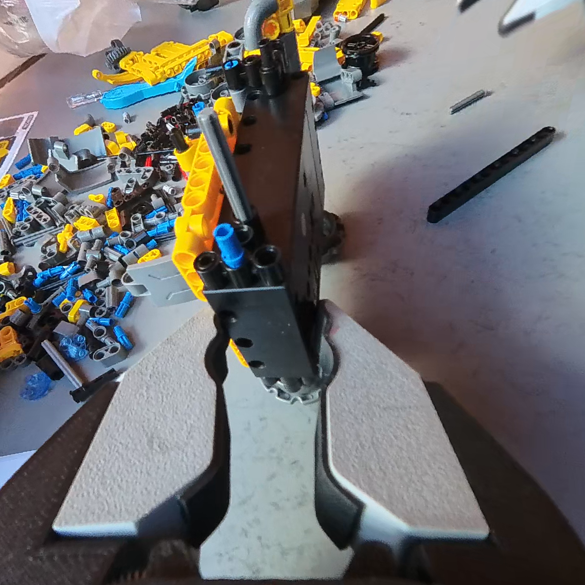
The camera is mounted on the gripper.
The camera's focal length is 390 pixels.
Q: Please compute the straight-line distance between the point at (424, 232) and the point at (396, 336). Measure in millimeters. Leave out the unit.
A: 73
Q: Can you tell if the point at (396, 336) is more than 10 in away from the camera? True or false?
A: False.
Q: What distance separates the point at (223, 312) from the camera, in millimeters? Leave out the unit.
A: 114
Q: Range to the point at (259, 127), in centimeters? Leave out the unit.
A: 14.6
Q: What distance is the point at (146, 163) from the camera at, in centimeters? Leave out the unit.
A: 31.0
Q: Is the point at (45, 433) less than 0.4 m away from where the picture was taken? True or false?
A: True.
